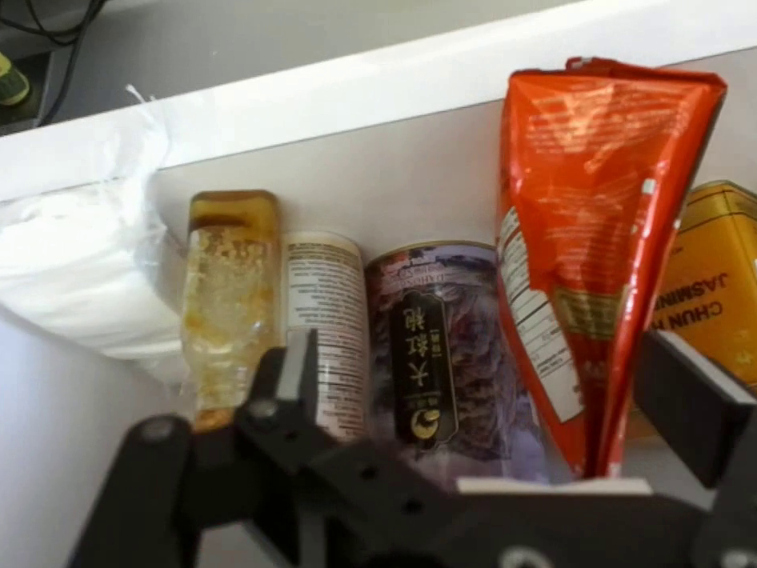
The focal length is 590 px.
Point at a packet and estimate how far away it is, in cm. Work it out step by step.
Location: (606, 121)
Opposite edges: (498, 233), (660, 279)
Size in the image = sqrt((660 - 498)^2 + (279 - 233)^2) = 168 px
Real size: about 5.8 cm
Depth = focal length * real size / size in the image = 590 * 5.8 / 168 = 20.4 cm
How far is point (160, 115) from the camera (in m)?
0.272
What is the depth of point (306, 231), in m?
0.310
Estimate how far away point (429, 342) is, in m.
0.309
